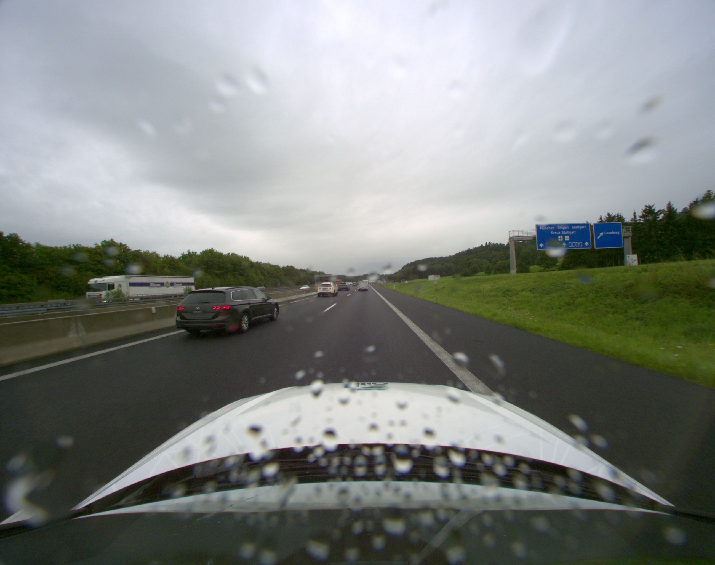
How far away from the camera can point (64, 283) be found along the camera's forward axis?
151 feet

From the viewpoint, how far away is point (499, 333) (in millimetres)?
7519

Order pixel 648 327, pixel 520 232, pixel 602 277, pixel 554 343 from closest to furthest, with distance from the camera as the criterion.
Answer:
pixel 554 343 → pixel 648 327 → pixel 602 277 → pixel 520 232

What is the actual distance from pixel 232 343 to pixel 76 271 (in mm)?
67339

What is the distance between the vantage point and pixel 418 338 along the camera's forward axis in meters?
7.22

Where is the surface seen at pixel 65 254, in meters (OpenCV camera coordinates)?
(-52.24, -4.59, 47.09)

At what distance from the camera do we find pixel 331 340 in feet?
23.1

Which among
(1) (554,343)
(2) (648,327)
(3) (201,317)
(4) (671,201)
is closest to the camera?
(1) (554,343)

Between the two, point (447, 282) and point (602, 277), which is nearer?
point (602, 277)

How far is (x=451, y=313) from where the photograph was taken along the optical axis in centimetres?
1233

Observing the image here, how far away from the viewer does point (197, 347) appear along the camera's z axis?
6671 millimetres

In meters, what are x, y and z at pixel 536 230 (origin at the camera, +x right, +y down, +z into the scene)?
(27.09, -7.81, 41.65)

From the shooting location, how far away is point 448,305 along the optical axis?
53.5 ft

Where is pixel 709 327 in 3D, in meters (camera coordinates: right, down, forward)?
(8.47, 1.12, 6.52)

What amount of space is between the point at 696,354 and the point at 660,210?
292 ft

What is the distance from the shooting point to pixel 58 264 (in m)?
49.9

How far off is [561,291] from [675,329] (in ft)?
21.8

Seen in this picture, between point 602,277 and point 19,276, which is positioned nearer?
point 602,277

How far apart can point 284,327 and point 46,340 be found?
550 centimetres

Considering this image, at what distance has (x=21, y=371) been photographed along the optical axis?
4.86m

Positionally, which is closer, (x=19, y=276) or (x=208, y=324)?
(x=208, y=324)

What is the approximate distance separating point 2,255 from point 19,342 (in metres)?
57.7

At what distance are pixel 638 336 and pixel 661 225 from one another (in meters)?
82.6
